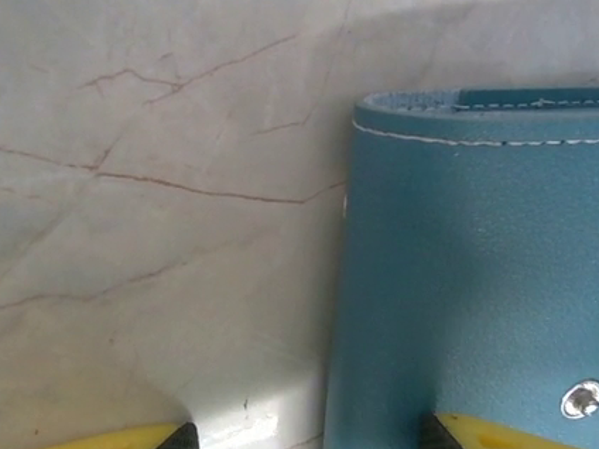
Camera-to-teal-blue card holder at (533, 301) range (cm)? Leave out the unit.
8.8
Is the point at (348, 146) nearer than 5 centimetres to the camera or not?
no
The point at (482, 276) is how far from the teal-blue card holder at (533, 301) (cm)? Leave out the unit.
1.2
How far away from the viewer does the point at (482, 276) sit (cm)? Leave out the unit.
8.3
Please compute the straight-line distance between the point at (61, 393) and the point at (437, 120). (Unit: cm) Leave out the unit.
6.3
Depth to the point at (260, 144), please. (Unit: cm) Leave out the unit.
7.7
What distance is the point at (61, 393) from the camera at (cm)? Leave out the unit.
7.6
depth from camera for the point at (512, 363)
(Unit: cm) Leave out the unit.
9.2
